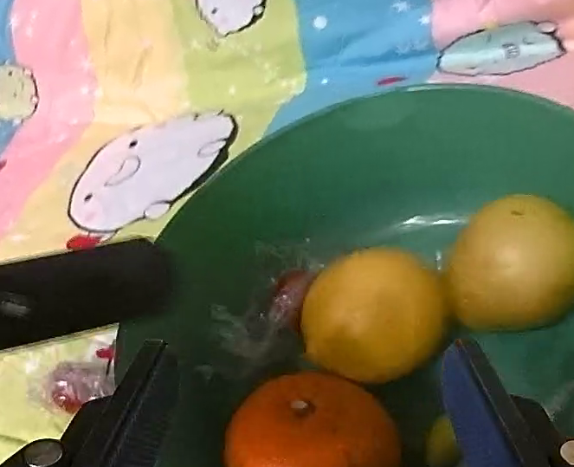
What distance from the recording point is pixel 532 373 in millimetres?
200

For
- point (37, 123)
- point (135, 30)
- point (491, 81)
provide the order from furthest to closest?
point (37, 123) > point (135, 30) > point (491, 81)

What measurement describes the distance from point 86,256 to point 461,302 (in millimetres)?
154

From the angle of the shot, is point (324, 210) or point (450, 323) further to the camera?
point (324, 210)

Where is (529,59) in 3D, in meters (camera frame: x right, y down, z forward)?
(0.190, -0.136, 0.372)

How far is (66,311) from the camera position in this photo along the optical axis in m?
0.103

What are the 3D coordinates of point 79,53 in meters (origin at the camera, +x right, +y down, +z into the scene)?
(-0.235, -0.199, 0.543)

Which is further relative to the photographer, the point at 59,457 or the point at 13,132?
the point at 13,132

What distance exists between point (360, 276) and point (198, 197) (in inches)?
3.35

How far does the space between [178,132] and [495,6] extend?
0.289 m

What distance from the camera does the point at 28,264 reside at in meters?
0.101

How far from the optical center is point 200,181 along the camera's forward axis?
39.4cm

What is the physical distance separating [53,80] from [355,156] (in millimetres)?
466

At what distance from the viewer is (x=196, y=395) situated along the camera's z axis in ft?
0.703

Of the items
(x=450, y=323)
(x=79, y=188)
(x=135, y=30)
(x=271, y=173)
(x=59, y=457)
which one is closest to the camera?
(x=59, y=457)

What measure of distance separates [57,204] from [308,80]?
0.840 ft

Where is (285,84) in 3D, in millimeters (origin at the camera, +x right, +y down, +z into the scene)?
(-2, -135, 472)

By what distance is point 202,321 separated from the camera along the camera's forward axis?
23.9 centimetres

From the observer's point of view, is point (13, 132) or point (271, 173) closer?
point (271, 173)

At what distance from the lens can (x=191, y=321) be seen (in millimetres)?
235

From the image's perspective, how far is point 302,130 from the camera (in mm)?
255

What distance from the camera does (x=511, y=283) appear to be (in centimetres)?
18.9

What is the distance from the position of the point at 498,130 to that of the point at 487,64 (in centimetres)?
19.9
